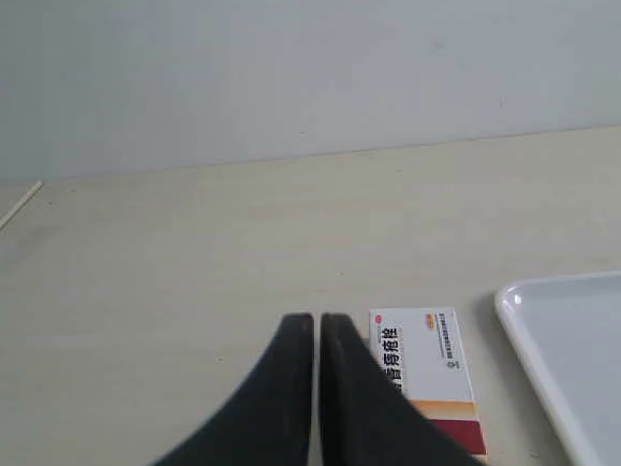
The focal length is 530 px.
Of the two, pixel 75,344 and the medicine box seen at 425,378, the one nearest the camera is the medicine box seen at 425,378.
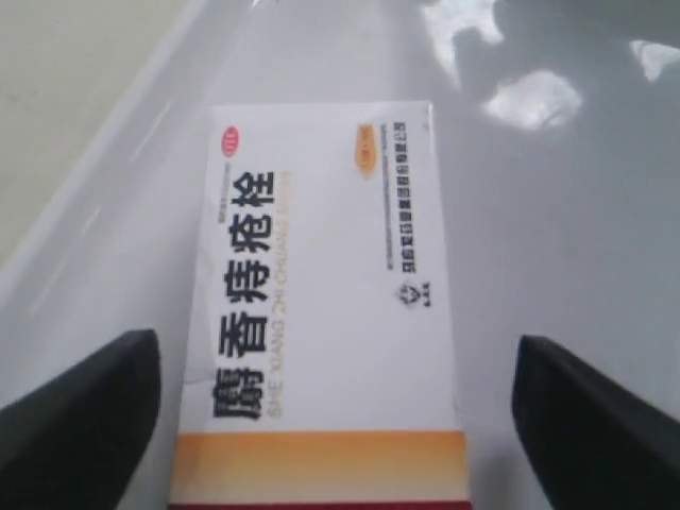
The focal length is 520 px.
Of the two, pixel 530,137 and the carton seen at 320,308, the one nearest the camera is the carton seen at 320,308.
